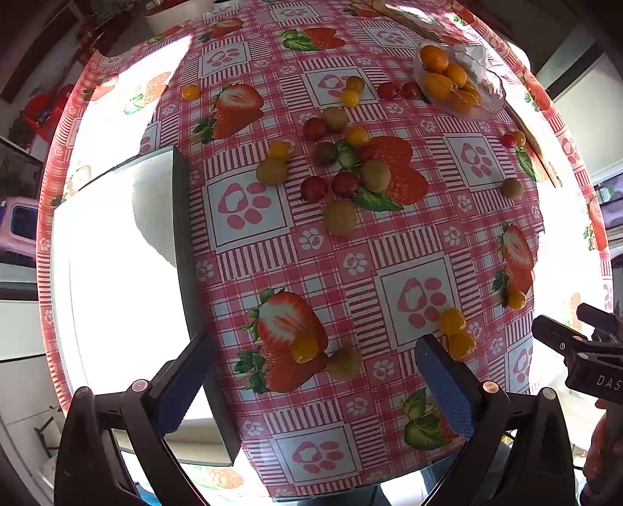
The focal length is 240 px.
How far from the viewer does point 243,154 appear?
203 millimetres

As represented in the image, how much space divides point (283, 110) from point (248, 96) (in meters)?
0.049

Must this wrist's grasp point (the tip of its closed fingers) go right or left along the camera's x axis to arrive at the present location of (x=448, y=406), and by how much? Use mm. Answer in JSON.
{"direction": "right", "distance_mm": 50}

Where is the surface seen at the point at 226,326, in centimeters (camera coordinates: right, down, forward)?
(-7.3, 5.1, 18.8)

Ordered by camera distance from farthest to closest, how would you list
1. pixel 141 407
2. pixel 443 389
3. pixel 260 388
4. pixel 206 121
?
1. pixel 206 121
2. pixel 260 388
3. pixel 443 389
4. pixel 141 407

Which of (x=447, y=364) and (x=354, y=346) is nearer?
(x=447, y=364)

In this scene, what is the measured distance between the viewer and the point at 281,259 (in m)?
0.194

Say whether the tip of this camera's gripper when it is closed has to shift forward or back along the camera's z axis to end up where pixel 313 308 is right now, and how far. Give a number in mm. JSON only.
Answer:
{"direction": "forward", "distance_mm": 60}

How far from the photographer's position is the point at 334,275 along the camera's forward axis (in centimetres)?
19.3

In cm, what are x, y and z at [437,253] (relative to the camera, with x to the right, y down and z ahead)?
(11.0, -1.0, 19.5)

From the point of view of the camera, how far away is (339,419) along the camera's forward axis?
0.590 ft

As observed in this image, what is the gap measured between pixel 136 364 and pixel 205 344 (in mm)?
163

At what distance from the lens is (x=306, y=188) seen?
0.187 meters

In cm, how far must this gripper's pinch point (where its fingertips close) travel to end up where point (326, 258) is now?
7.6

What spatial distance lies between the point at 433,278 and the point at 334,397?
0.134m

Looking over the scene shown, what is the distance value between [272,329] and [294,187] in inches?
4.78

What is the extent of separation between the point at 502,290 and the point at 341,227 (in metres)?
0.181

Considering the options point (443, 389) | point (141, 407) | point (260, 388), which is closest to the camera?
point (141, 407)

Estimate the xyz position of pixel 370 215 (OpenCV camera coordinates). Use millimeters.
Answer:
(48, -43, 198)

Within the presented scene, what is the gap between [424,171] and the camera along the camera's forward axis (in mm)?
203

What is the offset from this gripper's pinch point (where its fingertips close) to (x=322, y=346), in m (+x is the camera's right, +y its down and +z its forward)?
(0.008, 0.031, 0.057)

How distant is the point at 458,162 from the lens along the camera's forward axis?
0.204m

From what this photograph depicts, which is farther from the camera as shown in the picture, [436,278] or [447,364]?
[436,278]

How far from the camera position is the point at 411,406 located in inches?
7.08

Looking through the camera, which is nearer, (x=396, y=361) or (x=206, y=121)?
(x=396, y=361)

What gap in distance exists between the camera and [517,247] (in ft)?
0.639

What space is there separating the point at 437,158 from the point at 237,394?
0.295 metres
